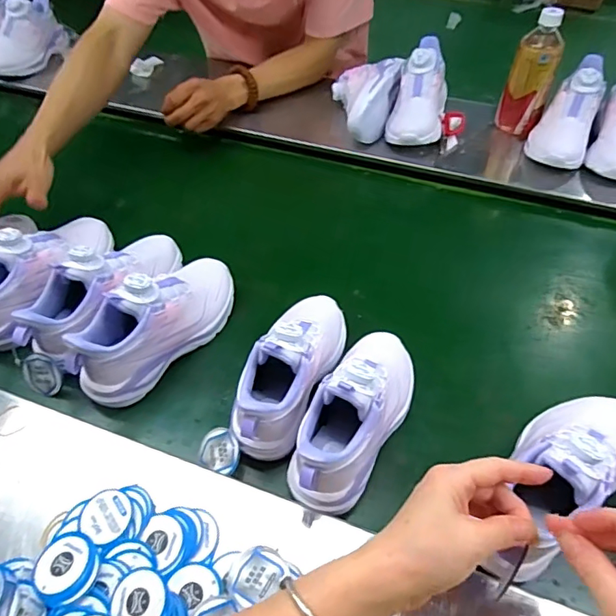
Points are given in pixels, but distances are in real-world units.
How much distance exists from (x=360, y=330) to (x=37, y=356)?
365 mm

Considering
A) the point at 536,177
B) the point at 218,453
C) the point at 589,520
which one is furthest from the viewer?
the point at 536,177

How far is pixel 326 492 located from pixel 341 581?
0.15 m

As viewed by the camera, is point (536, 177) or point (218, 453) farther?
point (536, 177)

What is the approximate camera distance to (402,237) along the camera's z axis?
0.74 metres

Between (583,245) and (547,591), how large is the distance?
0.49 metres

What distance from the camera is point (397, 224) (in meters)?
0.75

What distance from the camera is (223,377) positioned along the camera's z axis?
0.58 m

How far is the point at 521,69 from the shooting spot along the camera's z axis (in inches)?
30.31

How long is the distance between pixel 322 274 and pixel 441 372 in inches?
8.37

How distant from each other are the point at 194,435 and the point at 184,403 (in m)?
0.04

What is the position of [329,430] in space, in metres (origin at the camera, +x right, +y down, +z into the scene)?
(0.021, 0.120, 0.487)

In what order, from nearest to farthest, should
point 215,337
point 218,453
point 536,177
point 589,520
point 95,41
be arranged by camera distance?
point 589,520 → point 218,453 → point 215,337 → point 95,41 → point 536,177

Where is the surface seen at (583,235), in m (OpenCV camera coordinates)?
(0.409, -0.108, 0.741)

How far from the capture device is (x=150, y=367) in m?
0.54

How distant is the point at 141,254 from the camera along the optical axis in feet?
2.03

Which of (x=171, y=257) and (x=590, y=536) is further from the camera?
(x=171, y=257)

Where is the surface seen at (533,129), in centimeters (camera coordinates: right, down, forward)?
(36.4, -28.8, 80.6)

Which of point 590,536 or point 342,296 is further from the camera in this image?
point 342,296

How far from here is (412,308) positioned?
2.140ft

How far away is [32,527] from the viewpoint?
17.37 inches

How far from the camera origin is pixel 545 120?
31.03 inches

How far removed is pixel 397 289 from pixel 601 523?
0.40 meters
